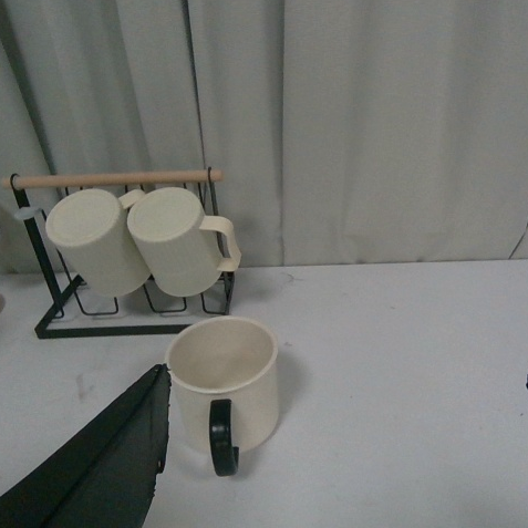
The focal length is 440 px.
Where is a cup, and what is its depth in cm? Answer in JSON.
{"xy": [220, 361], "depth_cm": 43.2}
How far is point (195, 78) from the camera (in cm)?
47.9
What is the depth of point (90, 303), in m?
0.570
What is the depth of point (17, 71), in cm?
49.6
